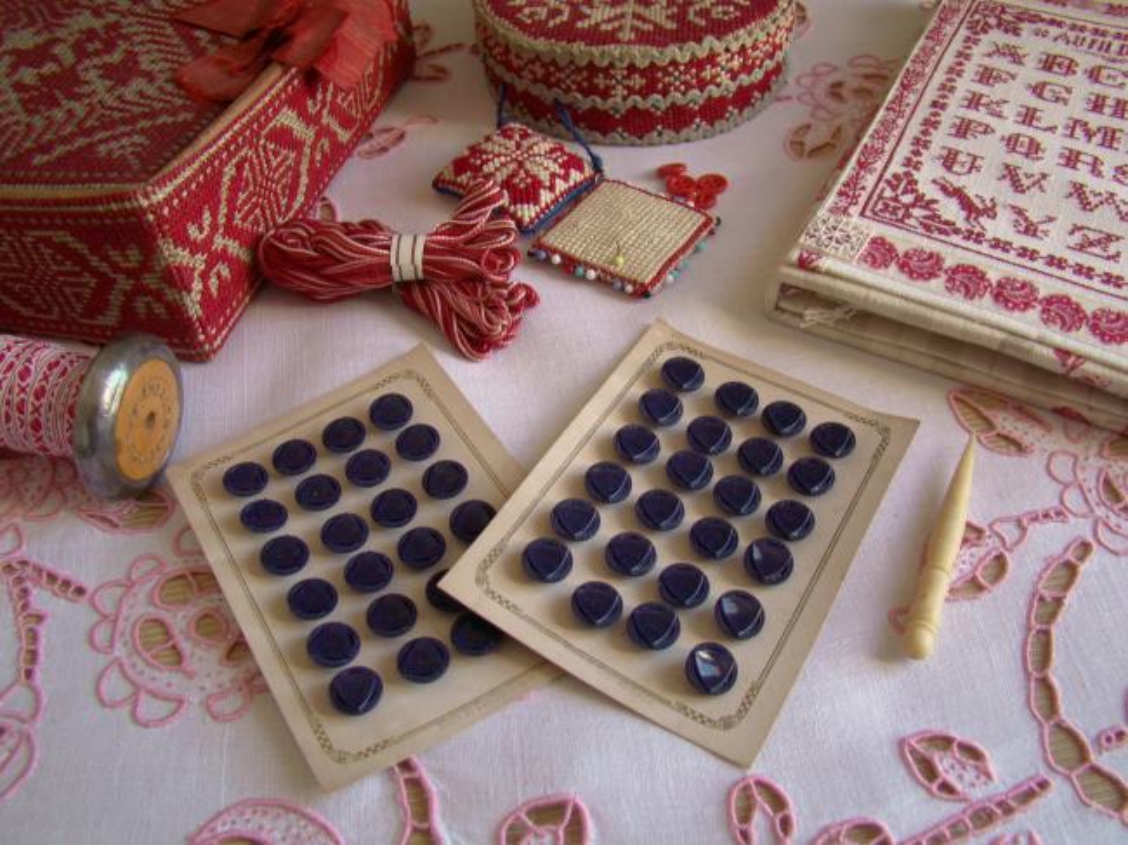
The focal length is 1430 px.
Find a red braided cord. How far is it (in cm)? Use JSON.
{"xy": [446, 269], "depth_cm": 50.5}
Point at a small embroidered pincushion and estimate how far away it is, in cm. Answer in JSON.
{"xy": [625, 238], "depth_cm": 52.9}
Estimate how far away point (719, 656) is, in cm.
41.7
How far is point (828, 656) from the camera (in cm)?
42.3
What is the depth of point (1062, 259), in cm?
49.0
